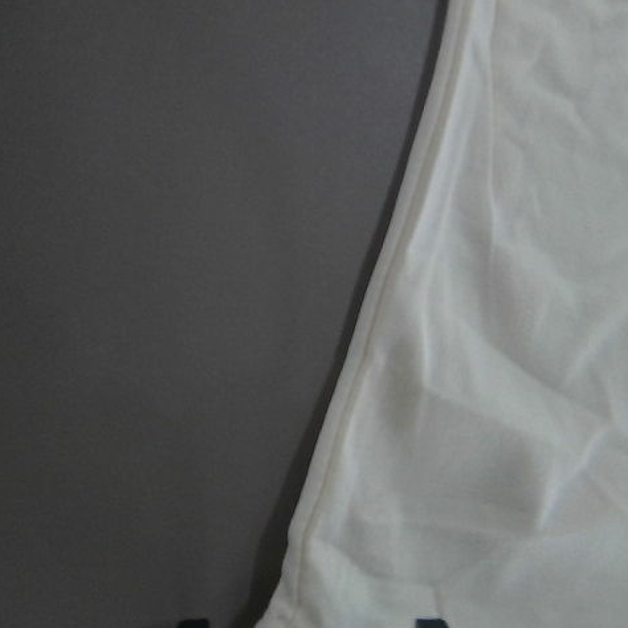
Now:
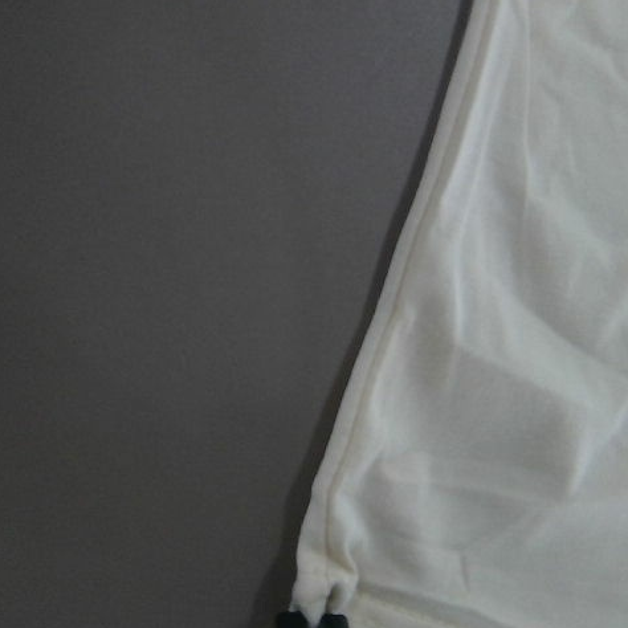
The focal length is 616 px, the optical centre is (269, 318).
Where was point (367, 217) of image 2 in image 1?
[337, 267]
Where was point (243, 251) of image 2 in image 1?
[217, 302]
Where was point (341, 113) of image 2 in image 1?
[310, 168]
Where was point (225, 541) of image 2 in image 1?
[203, 582]
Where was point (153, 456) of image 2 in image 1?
[132, 502]
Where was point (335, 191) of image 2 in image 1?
[306, 242]
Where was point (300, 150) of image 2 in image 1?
[271, 204]
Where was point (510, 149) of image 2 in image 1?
[476, 196]
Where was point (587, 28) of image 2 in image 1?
[549, 78]
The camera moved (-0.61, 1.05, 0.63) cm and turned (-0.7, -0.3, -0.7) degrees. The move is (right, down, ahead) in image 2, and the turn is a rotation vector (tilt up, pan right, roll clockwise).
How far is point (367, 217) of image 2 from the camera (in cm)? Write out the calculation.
Same point in image 1: (337, 267)
Lens distortion: small
Corrected for the turn = (337, 267) rotated by (0.7, 0.3, 0.7) degrees = (341, 260)
Disparity in y = 260 - 217 = 43 px
Pixels from centre = 260 - 318 = -58 px
Depth = (focal length * move down - pixels from centre * move ahead) / disparity = (616 * 1.05 - (-58) * 0.63) / 43 = (646.8 - (-36.54)) / 43 = 683.34 / 43 = 15.9 cm
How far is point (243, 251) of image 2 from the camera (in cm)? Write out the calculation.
Same point in image 1: (217, 302)
Lens distortion: small
Corrected for the turn = (217, 302) rotated by (0.7, 0.3, 0.7) degrees = (220, 294)
Disparity in y = 294 - 251 = 43 px
Pixels from centre = 294 - 318 = -24 px
Depth = (focal length * move down - pixels from centre * move ahead) / disparity = (616 * 1.05 - (-24) * 0.63) / 43 = (646.8 - (-15.12)) / 43 = 661.92 / 43 = 15.4 cm
